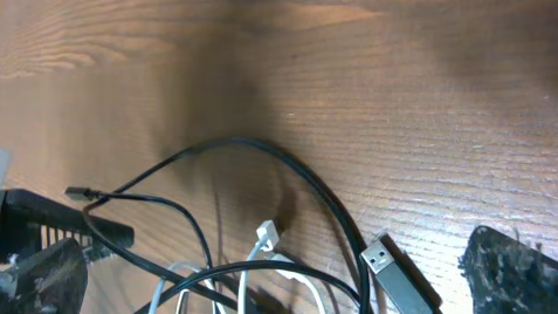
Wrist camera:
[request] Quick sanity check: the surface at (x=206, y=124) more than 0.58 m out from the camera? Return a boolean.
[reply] false
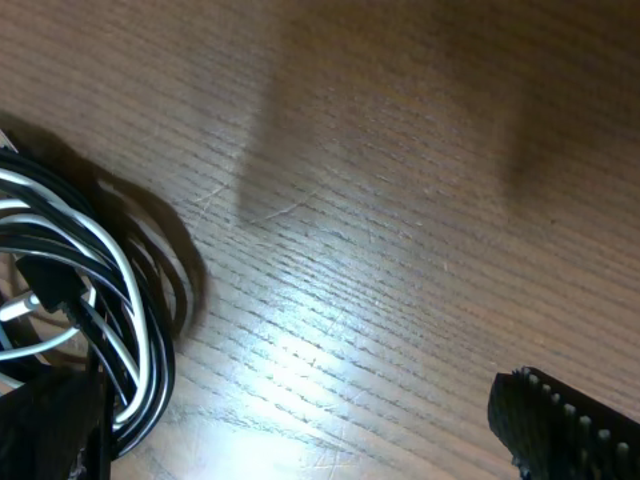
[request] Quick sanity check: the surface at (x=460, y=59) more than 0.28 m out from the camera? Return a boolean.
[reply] false
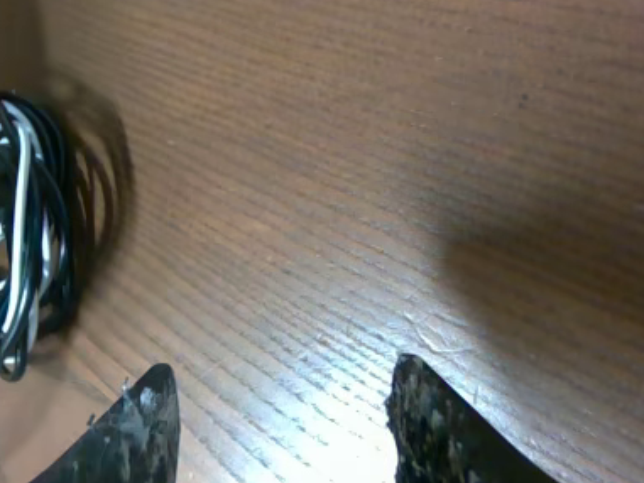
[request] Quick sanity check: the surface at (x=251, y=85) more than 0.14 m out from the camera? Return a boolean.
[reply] true
